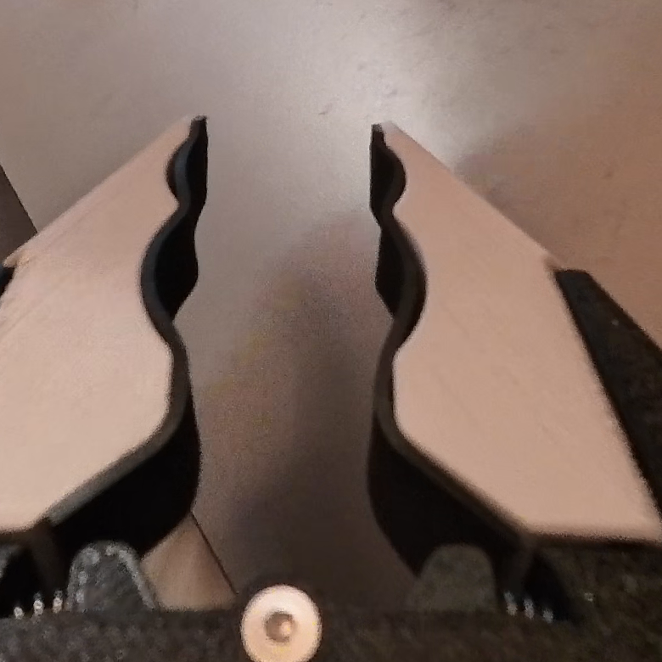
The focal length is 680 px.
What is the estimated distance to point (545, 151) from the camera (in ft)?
0.542

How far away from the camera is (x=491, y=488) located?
7.2 centimetres

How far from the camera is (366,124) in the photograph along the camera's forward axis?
0.187 metres

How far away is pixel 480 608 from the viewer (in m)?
0.063

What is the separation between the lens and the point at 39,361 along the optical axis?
0.080 m

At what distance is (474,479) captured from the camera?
72mm

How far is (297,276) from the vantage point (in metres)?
0.176

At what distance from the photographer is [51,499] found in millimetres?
68
